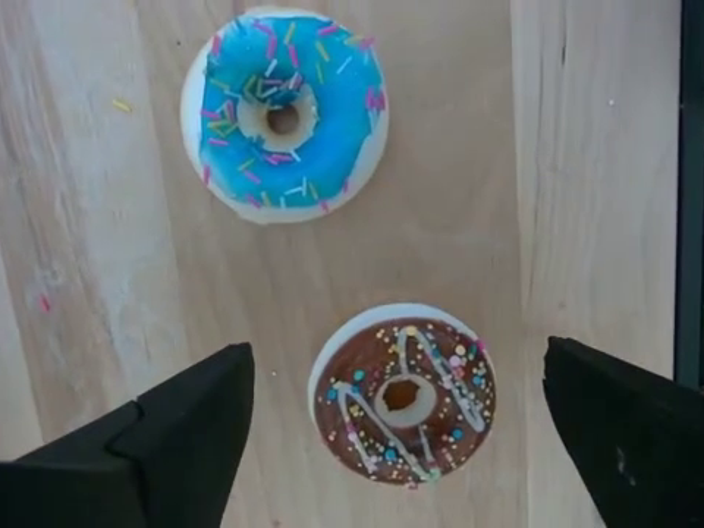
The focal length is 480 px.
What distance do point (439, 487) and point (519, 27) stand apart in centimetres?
13.1

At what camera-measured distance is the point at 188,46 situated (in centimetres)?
12.1

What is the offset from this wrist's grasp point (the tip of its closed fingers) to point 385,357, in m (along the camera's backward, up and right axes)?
(-0.008, -0.003, -0.002)

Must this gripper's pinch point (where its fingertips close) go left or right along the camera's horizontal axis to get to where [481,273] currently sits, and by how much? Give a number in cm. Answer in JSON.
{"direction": "right", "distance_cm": 2.6}

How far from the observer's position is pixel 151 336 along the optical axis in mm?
132

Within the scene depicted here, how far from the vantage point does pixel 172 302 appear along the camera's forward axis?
131mm

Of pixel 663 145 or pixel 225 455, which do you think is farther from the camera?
pixel 663 145

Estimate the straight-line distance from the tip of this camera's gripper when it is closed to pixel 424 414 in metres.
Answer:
0.03

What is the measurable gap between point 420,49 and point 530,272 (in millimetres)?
67

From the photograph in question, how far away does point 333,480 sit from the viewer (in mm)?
140

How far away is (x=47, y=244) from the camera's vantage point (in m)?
0.13

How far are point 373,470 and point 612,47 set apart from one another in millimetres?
127

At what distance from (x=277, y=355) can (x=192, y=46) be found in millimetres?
85

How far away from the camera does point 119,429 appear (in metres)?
0.07

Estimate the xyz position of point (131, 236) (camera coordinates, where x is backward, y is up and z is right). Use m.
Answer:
(-0.128, 0.007, -0.060)

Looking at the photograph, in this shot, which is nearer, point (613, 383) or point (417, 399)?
point (613, 383)

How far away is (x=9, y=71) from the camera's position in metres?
0.12

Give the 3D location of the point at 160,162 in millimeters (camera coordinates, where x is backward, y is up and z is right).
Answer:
(-125, 27, -51)

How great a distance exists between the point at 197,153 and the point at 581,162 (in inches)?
3.94

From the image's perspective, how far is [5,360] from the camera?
0.431 ft

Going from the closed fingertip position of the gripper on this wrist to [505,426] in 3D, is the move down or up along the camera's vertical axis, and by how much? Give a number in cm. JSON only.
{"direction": "down", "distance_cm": 2.8}

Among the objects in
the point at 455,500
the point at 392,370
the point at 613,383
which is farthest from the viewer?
the point at 455,500

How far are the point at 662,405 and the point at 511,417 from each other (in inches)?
2.87

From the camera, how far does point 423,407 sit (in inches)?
4.86

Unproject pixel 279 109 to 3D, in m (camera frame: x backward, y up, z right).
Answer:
(-0.111, 0.036, -0.017)

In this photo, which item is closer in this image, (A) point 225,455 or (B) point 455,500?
(A) point 225,455

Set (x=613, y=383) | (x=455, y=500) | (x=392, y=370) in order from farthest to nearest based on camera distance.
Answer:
1. (x=455, y=500)
2. (x=392, y=370)
3. (x=613, y=383)
